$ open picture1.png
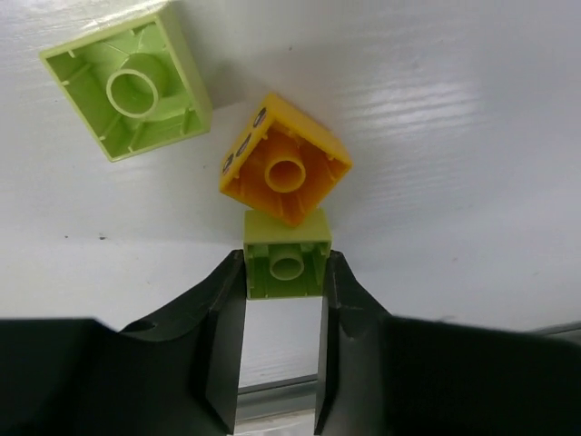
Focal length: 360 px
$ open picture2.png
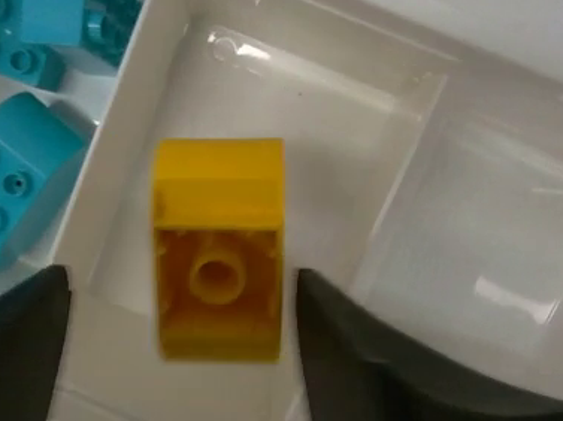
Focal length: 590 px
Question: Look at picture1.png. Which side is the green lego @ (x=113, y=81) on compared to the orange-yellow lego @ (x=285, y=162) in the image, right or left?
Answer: left

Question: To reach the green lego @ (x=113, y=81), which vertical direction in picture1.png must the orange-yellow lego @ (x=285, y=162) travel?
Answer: up

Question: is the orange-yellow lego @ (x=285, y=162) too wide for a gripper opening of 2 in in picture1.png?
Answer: nope

